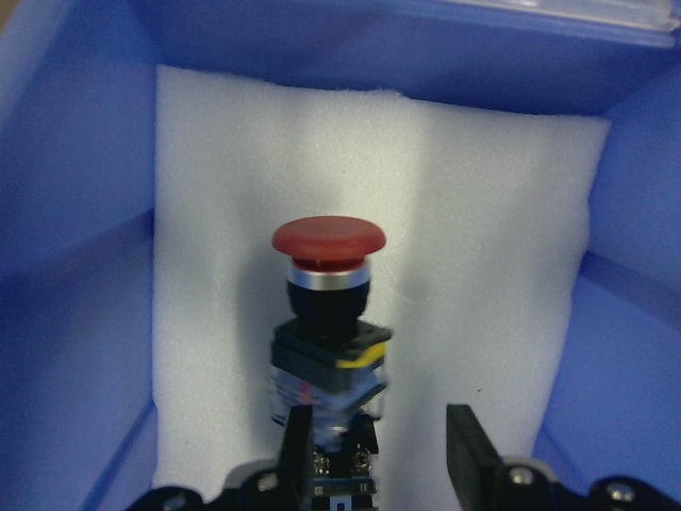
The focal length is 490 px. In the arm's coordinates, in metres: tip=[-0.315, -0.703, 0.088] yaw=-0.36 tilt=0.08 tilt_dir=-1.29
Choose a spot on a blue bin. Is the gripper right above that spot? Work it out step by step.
Blue bin: pixel (79, 59)
Going straight down, the gripper lands at: (372, 405)
Offset right in the picture ≈ -0.076 m
Offset up in the picture ≈ 0.114 m
Picture right, in the arm's axes = (cos(yaw), sin(yaw)) = (cos(-0.36), sin(-0.36)) = (0.936, -0.352)
Picture up, in the arm's axes = (-sin(yaw), cos(yaw)) = (0.352, 0.936)
Move = offset right · picture right + offset up · picture up = -0.076 · (0.936, -0.352) + 0.114 · (0.352, 0.936) = (-0.031, 0.133) m
New position = tip + move = (-0.315, -0.703) + (-0.031, 0.133) = (-0.346, -0.570) m
Length of the move = √((-0.031)² + 0.133²) = 0.137 m
Lined up (within 0.02 m)? 0.137 ≥ 0.02, so no
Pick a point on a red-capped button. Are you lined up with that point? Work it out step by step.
Red-capped button: pixel (322, 244)
Going straight down, the gripper lands at: (372, 405)
Offset right in the picture ≈ -0.016 m
Offset up in the picture ≈ 0.061 m
Picture right, in the arm's axes = (cos(yaw), sin(yaw)) = (cos(-0.36), sin(-0.36)) = (0.936, -0.352)
Picture up, in the arm's axes = (-sin(yaw), cos(yaw)) = (0.352, 0.936)
Move = offset right · picture right + offset up · picture up = -0.016 · (0.936, -0.352) + 0.061 · (0.352, 0.936) = (0.006, 0.063) m
New position = tip + move = (-0.315, -0.703) + (0.006, 0.063) = (-0.309, -0.640) m
Length of the move = √(0.006² + 0.063²) = 0.063 m
Lined up (within 0.02 m)? 0.063 ≥ 0.02, so no
